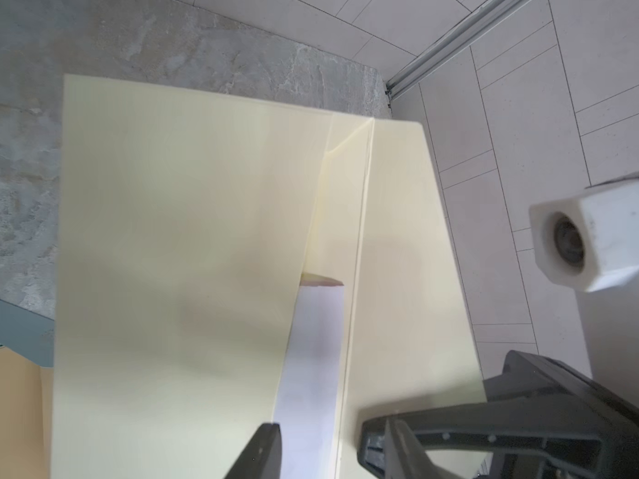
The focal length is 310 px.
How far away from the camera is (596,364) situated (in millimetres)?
117

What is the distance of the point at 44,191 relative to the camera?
31.4cm

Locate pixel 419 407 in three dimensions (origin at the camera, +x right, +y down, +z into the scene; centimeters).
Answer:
(4.1, 6.5, 12.0)

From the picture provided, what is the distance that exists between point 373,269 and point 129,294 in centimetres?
9.4

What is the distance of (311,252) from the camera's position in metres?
0.12

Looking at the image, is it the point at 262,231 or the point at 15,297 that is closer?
the point at 262,231

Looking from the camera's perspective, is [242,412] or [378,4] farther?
[378,4]

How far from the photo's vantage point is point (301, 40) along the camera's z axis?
0.56 m

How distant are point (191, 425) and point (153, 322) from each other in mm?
40

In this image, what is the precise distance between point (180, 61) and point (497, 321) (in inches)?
27.51

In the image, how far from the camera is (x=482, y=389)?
0.12 metres

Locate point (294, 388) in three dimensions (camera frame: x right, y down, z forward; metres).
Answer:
(-0.010, 0.055, 0.119)

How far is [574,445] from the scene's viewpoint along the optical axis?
0.316 feet

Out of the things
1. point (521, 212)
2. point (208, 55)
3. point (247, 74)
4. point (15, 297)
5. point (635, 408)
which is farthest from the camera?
point (521, 212)

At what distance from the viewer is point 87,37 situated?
0.36 meters

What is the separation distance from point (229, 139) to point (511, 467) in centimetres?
16.1

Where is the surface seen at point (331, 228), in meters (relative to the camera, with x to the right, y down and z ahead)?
(0.005, -0.004, 0.125)

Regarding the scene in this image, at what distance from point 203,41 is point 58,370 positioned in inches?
17.80

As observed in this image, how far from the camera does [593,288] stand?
0.326 feet

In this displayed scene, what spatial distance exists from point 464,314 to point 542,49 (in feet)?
1.95

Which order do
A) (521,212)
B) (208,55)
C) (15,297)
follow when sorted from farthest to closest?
(521,212) → (208,55) → (15,297)

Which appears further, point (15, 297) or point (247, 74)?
point (247, 74)

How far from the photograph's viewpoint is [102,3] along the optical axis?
0.38 m
